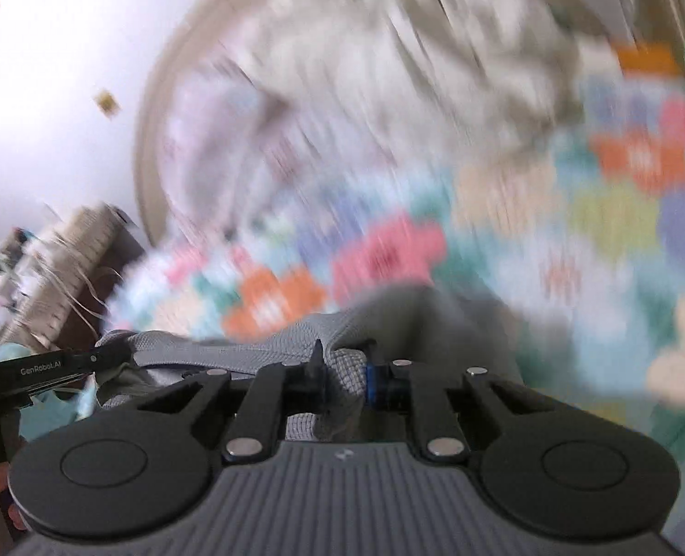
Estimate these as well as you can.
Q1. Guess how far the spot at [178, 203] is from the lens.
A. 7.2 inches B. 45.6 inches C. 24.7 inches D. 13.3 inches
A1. C

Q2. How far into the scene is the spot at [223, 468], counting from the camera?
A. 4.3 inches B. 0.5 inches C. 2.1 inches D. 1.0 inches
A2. C

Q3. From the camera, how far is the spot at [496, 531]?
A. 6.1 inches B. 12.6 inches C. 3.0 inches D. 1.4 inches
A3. D

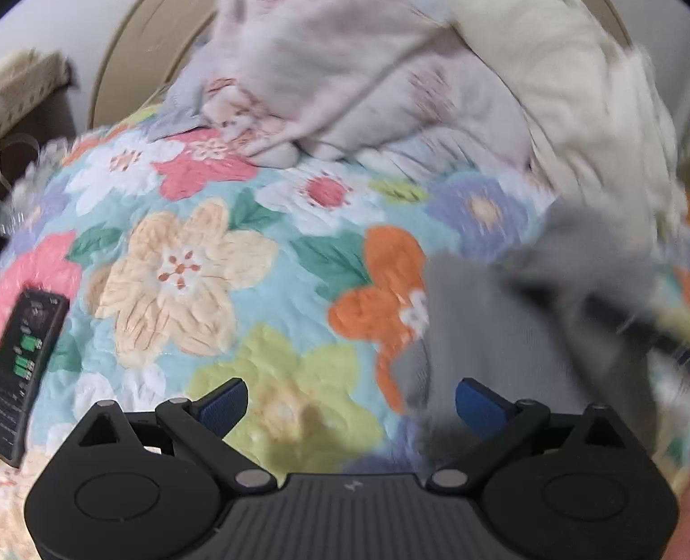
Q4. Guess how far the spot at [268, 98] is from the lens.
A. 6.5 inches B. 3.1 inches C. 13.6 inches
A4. C

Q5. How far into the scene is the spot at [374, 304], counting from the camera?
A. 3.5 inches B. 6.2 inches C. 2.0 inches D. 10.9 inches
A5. D

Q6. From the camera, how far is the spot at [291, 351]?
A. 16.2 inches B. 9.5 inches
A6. B

